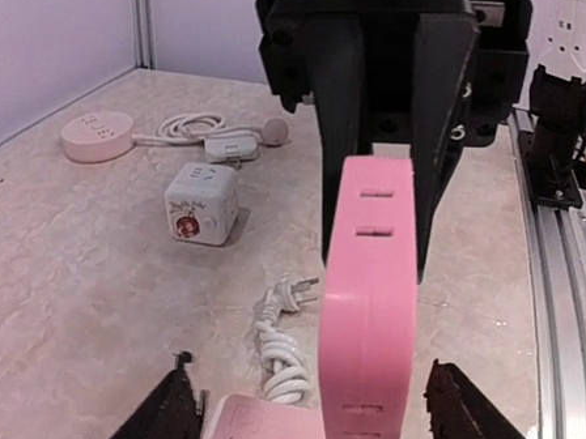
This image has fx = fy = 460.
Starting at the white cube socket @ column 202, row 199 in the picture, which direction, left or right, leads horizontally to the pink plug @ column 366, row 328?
Right
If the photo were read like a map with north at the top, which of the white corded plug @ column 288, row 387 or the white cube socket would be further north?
The white cube socket
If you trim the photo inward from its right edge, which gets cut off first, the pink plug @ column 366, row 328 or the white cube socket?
The pink plug
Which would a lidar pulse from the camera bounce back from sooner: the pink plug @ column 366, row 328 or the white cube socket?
The pink plug
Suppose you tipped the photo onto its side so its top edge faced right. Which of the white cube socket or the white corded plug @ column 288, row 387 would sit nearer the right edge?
The white cube socket
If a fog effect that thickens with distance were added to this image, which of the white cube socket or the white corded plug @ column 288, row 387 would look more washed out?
The white cube socket
